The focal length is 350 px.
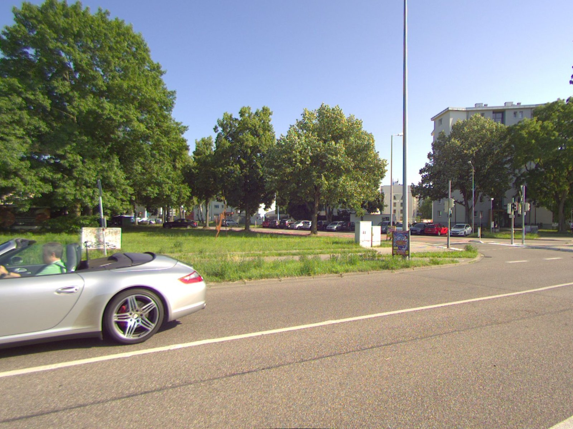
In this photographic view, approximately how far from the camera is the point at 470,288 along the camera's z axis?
26.2 feet

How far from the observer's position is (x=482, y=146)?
162 feet

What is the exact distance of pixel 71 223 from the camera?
3354 centimetres

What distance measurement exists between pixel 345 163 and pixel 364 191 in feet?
13.7

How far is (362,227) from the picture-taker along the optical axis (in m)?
23.0

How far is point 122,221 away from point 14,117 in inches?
888

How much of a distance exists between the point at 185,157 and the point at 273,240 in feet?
119

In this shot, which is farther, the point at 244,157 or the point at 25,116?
the point at 244,157

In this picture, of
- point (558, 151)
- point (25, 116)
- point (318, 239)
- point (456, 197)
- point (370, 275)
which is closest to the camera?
point (370, 275)

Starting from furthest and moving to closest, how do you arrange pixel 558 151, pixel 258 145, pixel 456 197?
pixel 456 197 → pixel 558 151 → pixel 258 145

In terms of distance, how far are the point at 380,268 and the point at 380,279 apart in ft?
6.30

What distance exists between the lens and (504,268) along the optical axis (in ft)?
36.4

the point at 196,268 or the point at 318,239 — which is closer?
the point at 196,268

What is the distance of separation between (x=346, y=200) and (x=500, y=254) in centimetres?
1310

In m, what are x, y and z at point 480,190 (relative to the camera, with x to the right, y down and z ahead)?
(33.85, -4.13, 60.02)

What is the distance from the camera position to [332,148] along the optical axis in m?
27.8

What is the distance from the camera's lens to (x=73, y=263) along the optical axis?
13.9 feet

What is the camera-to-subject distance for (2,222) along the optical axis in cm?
3849

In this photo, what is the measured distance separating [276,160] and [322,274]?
65.1 ft

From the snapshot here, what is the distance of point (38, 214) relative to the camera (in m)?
41.1

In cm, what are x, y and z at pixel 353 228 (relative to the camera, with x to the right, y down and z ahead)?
(444, 91, 2318)

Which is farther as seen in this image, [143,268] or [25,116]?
[25,116]

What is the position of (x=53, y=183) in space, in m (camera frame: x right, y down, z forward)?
(-22.03, -2.77, 34.34)
